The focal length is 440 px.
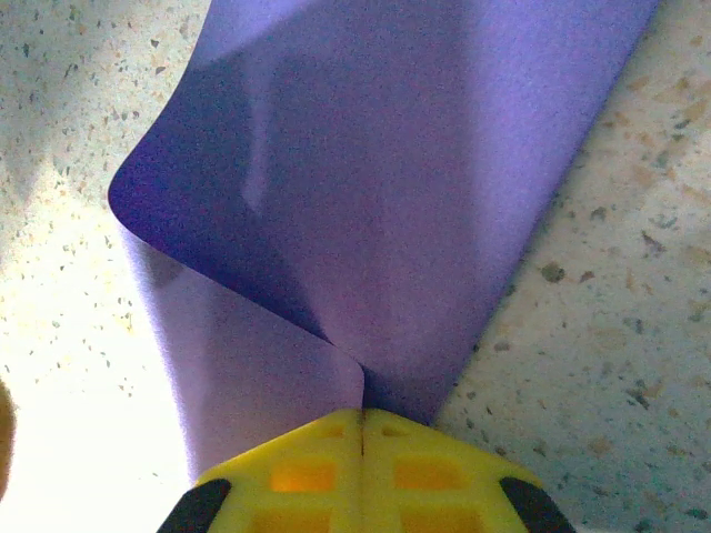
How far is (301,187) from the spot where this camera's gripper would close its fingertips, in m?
0.056

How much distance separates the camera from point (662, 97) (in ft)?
0.222

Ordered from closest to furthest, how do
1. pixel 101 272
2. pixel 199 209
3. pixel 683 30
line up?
pixel 683 30
pixel 199 209
pixel 101 272

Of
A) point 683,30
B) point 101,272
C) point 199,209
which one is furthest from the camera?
point 101,272

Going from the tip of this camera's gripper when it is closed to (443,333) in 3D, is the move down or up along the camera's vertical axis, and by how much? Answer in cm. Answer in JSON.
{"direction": "up", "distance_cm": 2.2}

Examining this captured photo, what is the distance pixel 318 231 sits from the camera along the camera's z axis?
0.098m

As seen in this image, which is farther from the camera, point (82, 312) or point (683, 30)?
point (82, 312)

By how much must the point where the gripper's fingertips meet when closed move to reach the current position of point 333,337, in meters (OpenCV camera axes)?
(-0.007, -0.020, 0.003)

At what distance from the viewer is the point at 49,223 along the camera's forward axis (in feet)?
0.477

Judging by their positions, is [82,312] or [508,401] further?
[82,312]

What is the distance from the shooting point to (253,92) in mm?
103

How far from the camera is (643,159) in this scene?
69 mm

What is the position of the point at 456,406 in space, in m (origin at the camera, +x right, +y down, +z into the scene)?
(0.020, 0.027, 0.086)

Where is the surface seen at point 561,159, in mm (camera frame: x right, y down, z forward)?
(35, -19, 75)

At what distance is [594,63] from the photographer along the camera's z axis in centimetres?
7.1

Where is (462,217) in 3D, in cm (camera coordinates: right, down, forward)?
(2.0, -1.0, 8.3)

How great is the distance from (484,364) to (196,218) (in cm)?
8.0

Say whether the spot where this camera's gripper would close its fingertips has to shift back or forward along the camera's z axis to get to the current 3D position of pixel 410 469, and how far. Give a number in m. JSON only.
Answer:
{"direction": "back", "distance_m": 0.022}

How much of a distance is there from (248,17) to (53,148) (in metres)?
0.086

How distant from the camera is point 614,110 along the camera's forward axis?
0.071 metres

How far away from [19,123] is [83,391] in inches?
3.76

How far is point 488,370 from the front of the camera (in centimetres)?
8.3

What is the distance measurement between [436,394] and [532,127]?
53mm

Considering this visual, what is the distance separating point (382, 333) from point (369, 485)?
34 millimetres

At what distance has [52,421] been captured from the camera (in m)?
0.152

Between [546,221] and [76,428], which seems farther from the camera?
[76,428]

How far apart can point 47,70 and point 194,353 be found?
108mm
